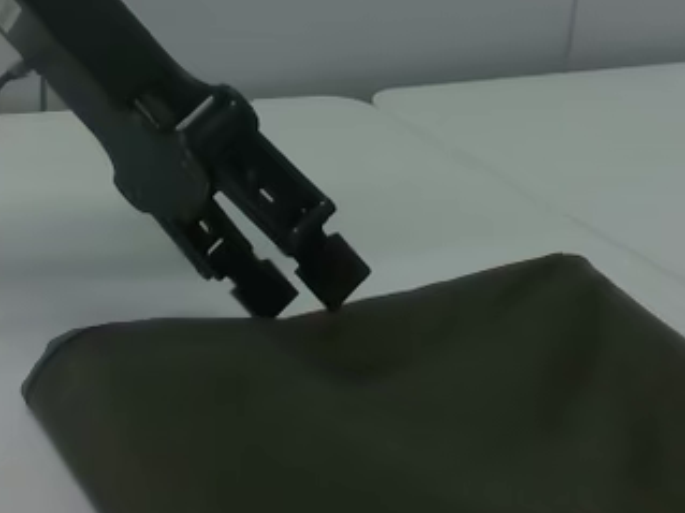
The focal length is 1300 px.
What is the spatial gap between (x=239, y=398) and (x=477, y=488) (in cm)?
9.0

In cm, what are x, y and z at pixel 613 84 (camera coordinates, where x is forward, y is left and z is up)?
(94.0, -19.5, 12.4)

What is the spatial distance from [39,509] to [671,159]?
491mm

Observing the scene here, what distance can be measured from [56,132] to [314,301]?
0.888 feet

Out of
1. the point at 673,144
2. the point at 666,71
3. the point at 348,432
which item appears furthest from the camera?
the point at 666,71

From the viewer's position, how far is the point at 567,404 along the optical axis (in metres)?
0.454

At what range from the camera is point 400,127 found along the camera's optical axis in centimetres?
80.2

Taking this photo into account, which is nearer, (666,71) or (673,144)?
(673,144)

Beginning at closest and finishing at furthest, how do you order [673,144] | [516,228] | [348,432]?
[348,432] → [516,228] → [673,144]

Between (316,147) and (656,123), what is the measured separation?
24.0 cm

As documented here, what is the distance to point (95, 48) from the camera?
0.438 m

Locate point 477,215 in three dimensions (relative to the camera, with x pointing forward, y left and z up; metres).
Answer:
(0.669, -0.069, 0.021)

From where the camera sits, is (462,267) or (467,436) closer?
(467,436)

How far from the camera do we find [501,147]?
0.778 m

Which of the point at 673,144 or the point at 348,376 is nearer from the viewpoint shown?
the point at 348,376

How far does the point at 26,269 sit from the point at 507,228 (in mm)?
237

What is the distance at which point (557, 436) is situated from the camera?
43.7cm

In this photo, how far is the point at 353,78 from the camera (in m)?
0.889

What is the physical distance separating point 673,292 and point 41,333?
27.9 cm

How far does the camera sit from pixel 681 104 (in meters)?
0.900

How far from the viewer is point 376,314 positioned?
1.717ft

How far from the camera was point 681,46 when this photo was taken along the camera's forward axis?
1017mm

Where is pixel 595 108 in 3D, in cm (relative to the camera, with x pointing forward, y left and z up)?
(87.5, -17.0, 10.0)
